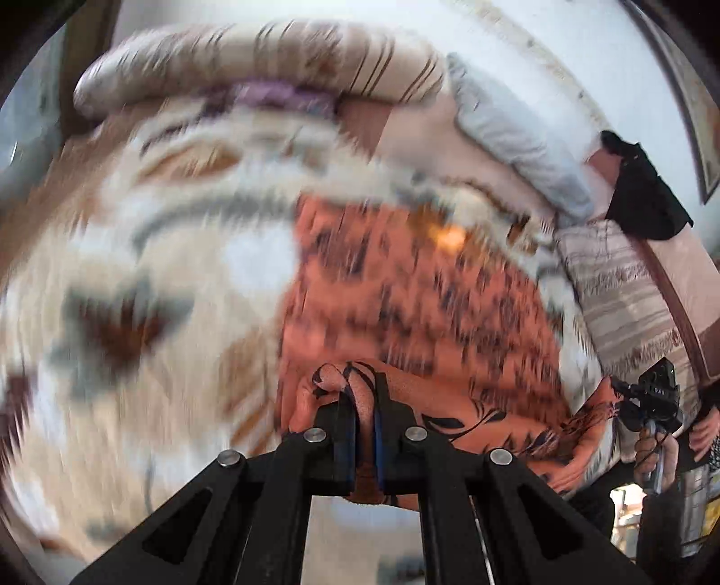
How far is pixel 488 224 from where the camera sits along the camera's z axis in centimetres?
58.9

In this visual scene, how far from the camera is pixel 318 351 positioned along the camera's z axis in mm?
234

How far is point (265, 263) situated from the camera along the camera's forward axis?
0.28 meters

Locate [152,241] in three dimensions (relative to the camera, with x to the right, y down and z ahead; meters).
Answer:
(-0.223, -0.072, 0.230)

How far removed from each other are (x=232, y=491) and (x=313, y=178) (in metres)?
0.43

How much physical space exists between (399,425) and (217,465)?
5.9 cm

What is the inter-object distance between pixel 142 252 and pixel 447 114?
670 mm

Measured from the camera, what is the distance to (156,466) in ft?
0.45

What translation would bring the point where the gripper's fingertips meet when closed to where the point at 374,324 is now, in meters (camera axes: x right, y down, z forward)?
(0.015, -0.019, 0.142)

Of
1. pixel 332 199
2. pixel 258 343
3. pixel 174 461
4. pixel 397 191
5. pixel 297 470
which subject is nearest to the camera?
pixel 297 470

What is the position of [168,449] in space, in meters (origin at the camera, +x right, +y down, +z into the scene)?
(-0.142, 0.105, 0.150)

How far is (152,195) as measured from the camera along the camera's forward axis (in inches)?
10.10

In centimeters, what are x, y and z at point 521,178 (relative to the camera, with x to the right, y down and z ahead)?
(45.6, -36.7, 61.3)

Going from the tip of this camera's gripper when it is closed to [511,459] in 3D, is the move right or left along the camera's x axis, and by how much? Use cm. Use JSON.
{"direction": "right", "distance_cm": 4.4}

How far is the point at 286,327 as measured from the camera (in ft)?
0.79

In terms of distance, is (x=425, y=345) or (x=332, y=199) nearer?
(x=425, y=345)

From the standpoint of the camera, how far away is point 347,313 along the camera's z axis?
0.27 meters

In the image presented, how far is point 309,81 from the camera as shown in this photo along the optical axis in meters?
0.37

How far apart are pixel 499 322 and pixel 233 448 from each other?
0.38m

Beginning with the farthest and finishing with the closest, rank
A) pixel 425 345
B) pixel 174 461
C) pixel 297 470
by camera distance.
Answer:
pixel 425 345, pixel 174 461, pixel 297 470

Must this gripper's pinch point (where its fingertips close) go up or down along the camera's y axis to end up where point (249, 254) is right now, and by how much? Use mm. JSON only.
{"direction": "up", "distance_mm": 93}

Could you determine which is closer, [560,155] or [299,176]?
[299,176]

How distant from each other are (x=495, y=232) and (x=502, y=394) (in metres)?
0.43

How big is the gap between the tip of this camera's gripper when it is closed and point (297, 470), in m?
0.07

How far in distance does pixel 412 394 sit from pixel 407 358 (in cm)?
13.1

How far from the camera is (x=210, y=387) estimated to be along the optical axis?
0.19 m

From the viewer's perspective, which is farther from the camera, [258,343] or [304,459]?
[258,343]
